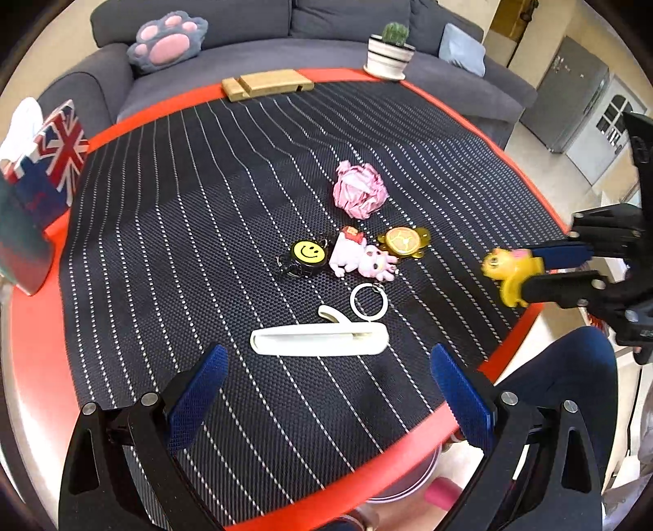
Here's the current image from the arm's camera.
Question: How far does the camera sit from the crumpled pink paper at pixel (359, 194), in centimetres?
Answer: Approximately 16.8cm.

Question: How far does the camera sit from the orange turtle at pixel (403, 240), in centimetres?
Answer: Approximately 17.5cm.

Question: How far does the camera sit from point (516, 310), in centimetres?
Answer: Approximately 17.5cm.

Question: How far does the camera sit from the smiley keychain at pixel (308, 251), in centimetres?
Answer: Approximately 15.7cm.

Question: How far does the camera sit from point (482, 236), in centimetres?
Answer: Approximately 20.8cm.

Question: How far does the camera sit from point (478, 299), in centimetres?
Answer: Approximately 17.4cm.

